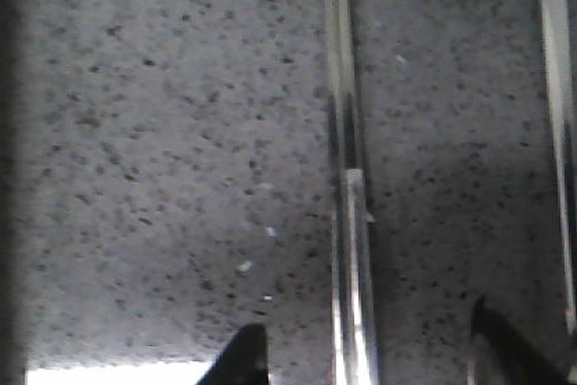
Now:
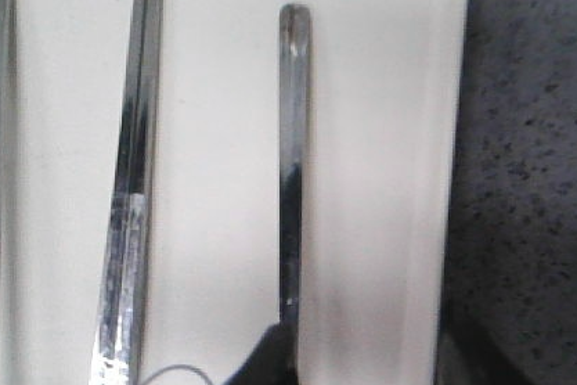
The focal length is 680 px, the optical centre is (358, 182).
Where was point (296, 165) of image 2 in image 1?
out of view
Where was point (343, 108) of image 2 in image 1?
out of view
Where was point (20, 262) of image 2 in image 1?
out of view
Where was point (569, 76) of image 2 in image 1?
[133, 16]
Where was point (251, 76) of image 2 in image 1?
out of view
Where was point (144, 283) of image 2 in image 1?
out of view
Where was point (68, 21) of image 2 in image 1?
out of view
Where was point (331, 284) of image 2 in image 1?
out of view
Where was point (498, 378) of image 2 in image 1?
on the gripper
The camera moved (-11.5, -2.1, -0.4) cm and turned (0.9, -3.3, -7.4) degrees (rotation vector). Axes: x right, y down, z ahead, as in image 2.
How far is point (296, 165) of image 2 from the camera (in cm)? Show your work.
Match in image 1: out of view, so can't triangulate
Depth by eye: about 20.6 cm
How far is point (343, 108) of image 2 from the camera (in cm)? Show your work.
Match in image 1: out of view, so can't triangulate
Depth by eye: about 20.9 cm
